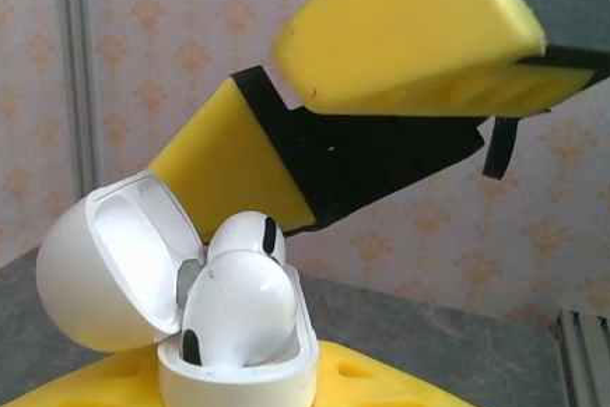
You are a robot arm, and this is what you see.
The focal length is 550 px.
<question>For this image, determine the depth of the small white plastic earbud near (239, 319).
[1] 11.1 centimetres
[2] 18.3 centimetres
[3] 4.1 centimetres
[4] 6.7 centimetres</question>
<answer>4</answer>
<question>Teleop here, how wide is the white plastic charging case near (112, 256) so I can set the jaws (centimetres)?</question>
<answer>2.0 centimetres</answer>
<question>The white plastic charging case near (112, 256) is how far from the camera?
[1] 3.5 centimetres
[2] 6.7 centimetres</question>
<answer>2</answer>
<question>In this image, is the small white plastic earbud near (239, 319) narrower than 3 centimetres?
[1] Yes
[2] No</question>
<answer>1</answer>
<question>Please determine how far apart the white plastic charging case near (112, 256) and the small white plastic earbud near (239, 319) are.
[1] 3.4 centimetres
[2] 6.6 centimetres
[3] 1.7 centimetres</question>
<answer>3</answer>
